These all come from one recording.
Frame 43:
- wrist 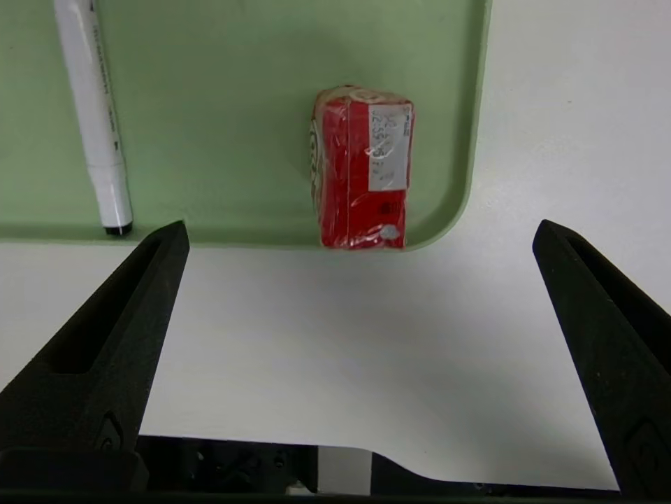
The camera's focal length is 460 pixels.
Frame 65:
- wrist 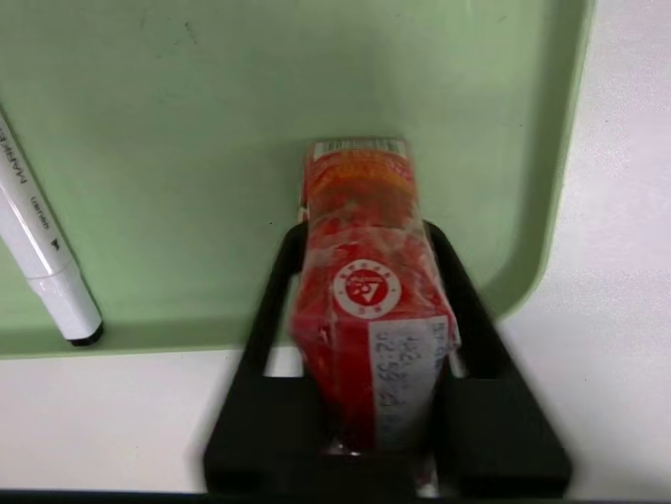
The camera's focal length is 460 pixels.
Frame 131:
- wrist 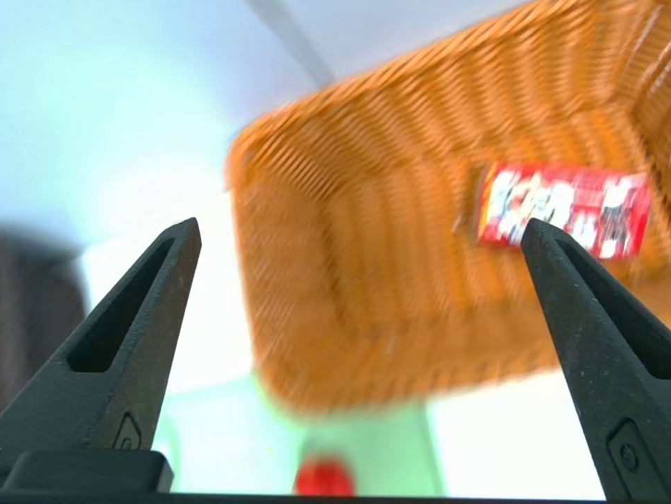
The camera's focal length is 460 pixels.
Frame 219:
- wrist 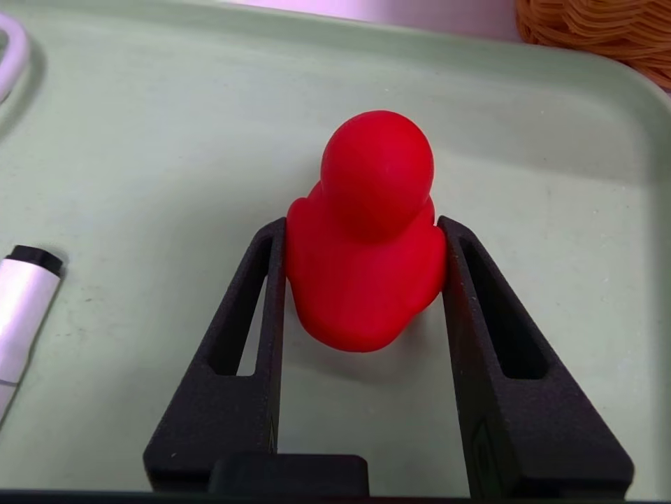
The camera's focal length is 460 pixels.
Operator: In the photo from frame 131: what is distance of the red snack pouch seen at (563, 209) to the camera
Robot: 28.1 centimeters.
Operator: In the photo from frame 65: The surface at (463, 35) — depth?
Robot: 13.0 centimeters.
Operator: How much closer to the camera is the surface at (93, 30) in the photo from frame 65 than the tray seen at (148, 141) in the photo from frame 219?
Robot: 2.8 centimeters.
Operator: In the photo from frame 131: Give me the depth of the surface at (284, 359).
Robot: 28.9 centimeters.
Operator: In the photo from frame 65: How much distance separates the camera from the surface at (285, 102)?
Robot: 14.1 centimeters.
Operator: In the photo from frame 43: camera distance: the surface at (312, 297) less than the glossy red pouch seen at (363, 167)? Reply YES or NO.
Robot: NO.
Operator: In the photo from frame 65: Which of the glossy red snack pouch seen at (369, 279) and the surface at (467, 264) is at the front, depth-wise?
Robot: The glossy red snack pouch seen at (369, 279).
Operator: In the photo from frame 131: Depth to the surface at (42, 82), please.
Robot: 24.9 centimeters.
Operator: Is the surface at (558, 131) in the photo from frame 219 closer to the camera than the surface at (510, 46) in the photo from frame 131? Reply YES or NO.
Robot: YES.
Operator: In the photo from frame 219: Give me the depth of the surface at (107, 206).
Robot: 14.8 centimeters.
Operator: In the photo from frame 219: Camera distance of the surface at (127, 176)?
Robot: 15.3 centimeters.
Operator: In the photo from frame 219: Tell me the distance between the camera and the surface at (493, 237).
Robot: 14.4 centimeters.
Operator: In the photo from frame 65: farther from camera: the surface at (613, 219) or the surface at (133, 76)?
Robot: The surface at (613, 219).
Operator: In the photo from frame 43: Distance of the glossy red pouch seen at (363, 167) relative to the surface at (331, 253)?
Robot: 11.2 centimeters.
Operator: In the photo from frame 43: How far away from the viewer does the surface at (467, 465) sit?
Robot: 29.4 centimeters.
